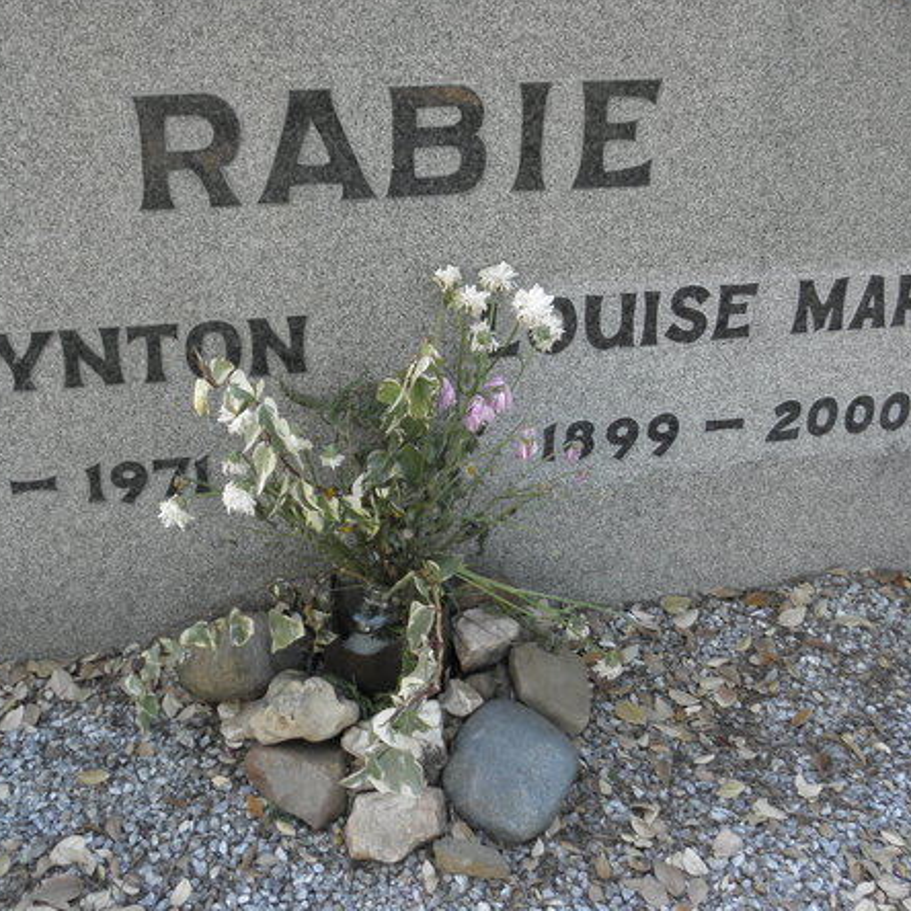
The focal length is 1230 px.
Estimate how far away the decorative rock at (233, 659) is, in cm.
156.5
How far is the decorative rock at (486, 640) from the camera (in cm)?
163.6
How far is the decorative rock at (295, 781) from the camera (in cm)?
144.7
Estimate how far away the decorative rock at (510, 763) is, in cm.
145.6
